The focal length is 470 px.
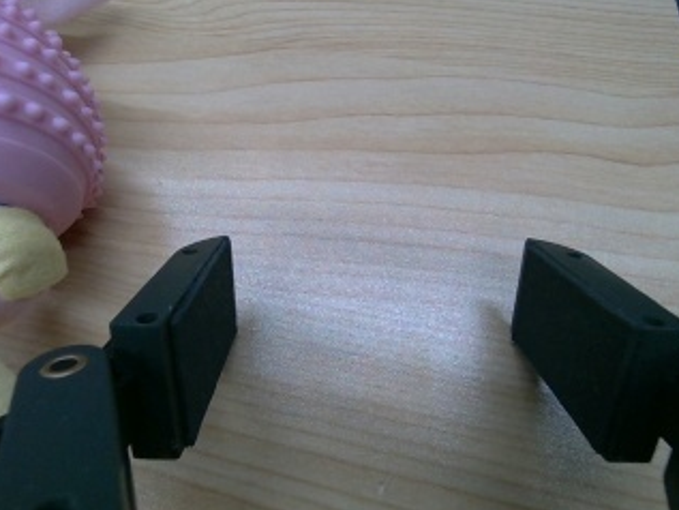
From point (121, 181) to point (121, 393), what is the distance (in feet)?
0.258

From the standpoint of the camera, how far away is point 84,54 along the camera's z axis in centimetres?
14.8

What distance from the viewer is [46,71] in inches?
3.47

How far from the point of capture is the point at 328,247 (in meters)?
0.114

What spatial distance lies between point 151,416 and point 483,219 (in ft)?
0.290

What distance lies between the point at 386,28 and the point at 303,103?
0.143 feet

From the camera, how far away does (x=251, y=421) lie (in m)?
0.095

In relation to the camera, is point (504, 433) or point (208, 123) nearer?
point (504, 433)

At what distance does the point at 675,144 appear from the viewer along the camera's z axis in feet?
0.428

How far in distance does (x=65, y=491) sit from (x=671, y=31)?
20.1cm

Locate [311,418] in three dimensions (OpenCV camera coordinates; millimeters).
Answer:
(-6, 34, 95)

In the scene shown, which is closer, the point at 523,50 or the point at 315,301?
the point at 315,301

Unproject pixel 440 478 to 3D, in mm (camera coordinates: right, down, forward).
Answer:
(20, 43, 90)

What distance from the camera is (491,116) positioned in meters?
0.135

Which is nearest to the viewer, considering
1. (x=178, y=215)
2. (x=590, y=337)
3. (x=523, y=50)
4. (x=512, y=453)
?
(x=590, y=337)

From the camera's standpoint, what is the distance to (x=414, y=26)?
6.10 inches

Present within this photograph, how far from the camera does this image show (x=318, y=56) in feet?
0.484

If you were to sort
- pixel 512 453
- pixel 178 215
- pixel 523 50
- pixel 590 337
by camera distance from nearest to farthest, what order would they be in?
pixel 590 337 < pixel 512 453 < pixel 178 215 < pixel 523 50

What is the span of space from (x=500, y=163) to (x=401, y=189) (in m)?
0.029

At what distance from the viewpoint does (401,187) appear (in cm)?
12.3

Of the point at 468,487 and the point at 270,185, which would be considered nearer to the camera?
the point at 468,487

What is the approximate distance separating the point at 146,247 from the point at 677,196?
0.137m

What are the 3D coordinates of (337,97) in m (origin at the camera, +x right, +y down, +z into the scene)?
(-0.001, -0.047, 0.139)
